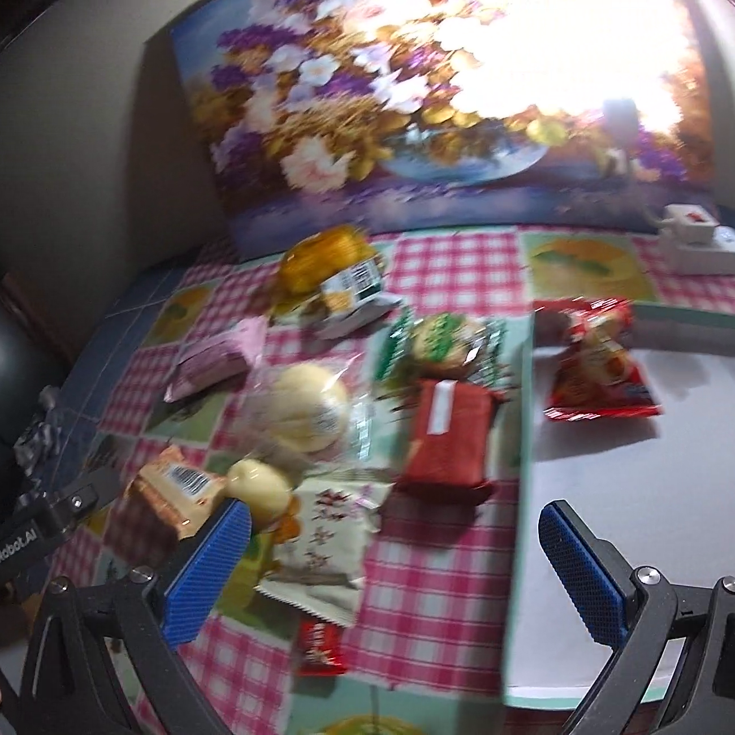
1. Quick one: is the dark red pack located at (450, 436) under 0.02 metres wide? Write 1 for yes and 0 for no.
0
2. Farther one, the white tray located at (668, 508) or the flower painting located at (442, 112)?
The flower painting, by depth.
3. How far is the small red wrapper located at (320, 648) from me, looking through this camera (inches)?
Its depth is about 5.6 inches.
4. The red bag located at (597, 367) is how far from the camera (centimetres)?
That's 16.6 centimetres.
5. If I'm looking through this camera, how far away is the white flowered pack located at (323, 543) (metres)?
Somewhere near 0.174 metres.
